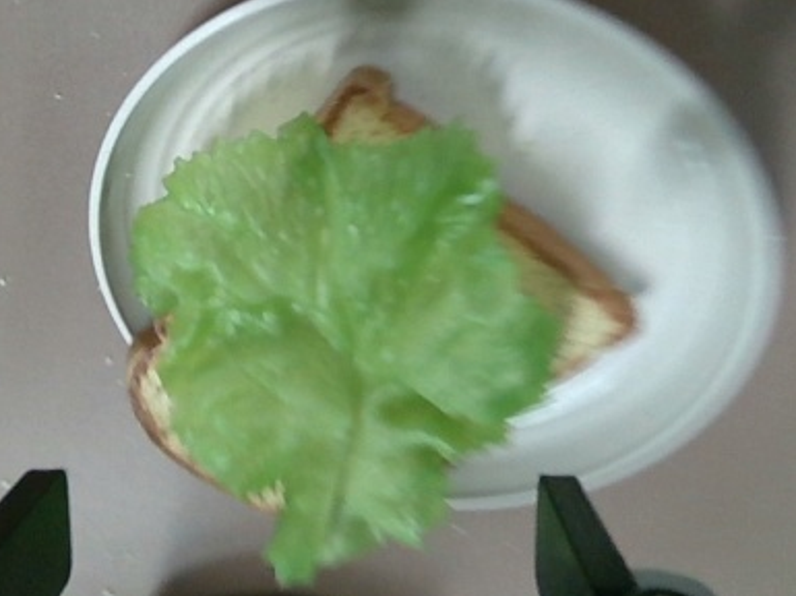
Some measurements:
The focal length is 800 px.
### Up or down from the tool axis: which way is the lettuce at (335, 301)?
up

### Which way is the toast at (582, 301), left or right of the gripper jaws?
right

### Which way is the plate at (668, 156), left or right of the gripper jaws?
right

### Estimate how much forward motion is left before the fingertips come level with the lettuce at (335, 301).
around 4.1 centimetres

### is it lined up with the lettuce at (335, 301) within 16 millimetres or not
no

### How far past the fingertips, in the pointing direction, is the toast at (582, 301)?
around 7.7 centimetres

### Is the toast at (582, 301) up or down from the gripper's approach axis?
up

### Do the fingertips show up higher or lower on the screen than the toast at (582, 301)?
lower

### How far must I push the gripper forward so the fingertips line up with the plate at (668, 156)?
around 6.5 centimetres

